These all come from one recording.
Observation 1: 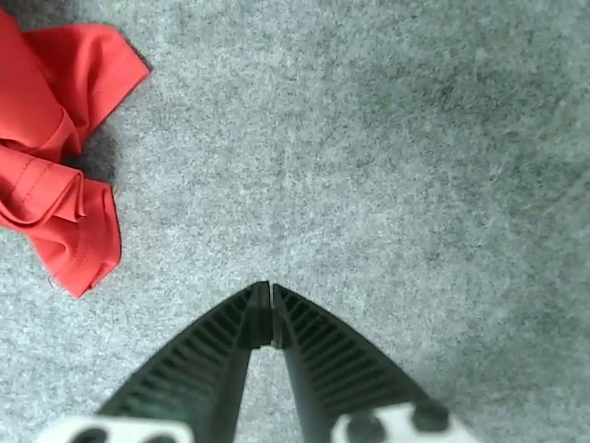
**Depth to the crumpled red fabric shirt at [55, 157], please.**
19.8 cm

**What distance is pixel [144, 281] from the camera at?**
24.1 cm

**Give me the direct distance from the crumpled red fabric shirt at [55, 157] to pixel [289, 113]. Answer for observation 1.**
11.5 cm

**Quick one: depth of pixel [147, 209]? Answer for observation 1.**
23.0 cm

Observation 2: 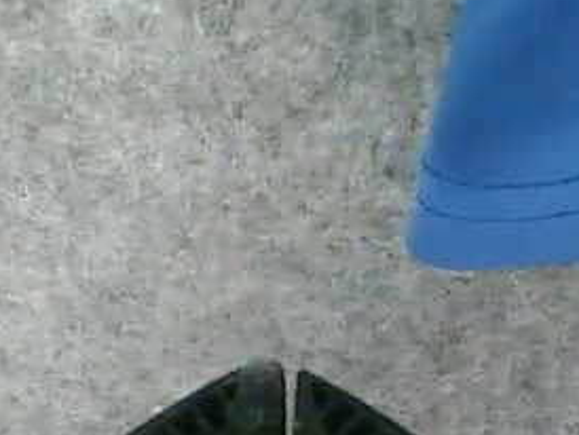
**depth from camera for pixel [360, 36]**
17.9 cm

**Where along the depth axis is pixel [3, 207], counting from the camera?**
20.9 cm

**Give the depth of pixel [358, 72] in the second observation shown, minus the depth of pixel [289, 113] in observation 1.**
-3.1 cm

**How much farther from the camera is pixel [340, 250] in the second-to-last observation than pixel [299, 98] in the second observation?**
4.3 cm

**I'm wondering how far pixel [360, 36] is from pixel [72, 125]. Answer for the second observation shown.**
6.1 cm

